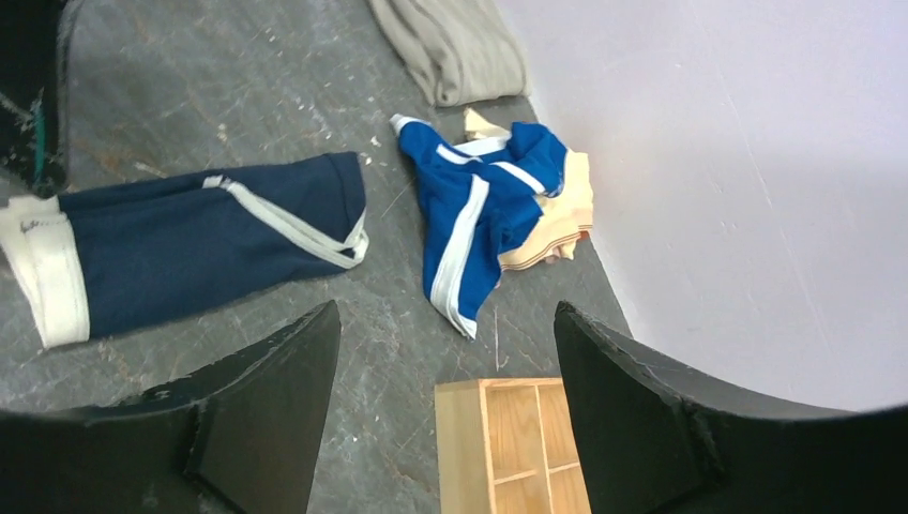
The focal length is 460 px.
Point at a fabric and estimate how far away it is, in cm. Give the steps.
Position in the image: (478, 190)
Edge pixels: (466, 335), (477, 156)
Size in pixels = √((477 - 466)² + (335 - 156)²) = 179 px
Actual size ≈ 17.2 cm
Distance = focal length × actual size / size in pixels = 460 × 17.2 / 179 = 44.2 cm
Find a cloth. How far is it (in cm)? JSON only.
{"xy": [137, 254], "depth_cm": 24.7}
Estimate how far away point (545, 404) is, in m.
0.459
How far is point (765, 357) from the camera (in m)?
0.666
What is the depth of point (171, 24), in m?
0.319
